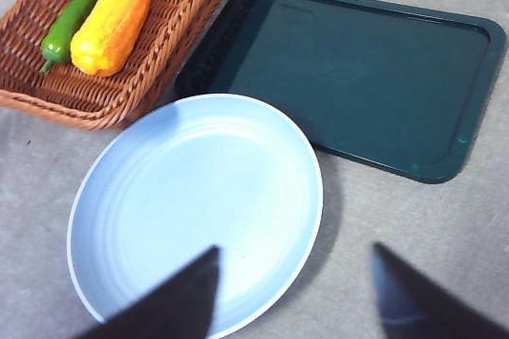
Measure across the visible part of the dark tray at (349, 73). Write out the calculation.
True size ≈ 26.2 cm
Edges: (213, 23), (485, 110)
Apparent size = sqrt((485 - 213)^2 + (110 - 23)^2) = 286 px
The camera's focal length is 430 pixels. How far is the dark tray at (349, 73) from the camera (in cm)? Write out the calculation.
Depth = focal length * true size / apparent size = 430 * 26.2 / 286 = 39.4 cm
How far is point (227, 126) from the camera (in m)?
0.366
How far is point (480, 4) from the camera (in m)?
0.384
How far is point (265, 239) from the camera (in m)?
0.321
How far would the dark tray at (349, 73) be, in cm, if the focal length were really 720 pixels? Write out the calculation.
Depth = focal length * true size / apparent size = 720 * 26.2 / 286 = 66.0 cm
